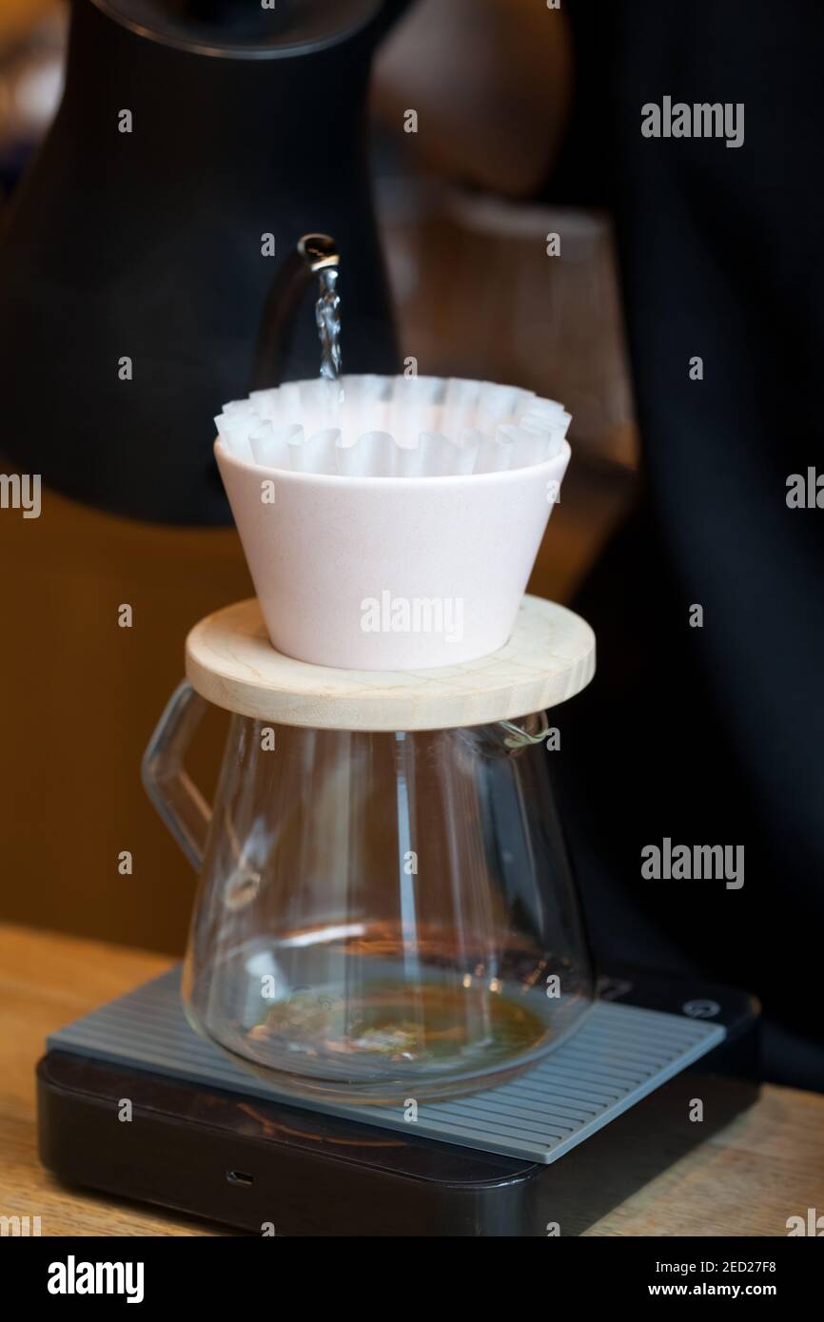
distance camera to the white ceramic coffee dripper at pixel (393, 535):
67.1 centimeters.
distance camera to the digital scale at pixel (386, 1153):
70.1 centimeters.
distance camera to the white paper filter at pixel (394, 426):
73.8 centimeters.
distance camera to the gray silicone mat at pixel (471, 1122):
70.9 centimeters.
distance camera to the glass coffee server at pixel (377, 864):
73.1 centimeters.
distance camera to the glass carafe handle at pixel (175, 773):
76.6 centimeters.
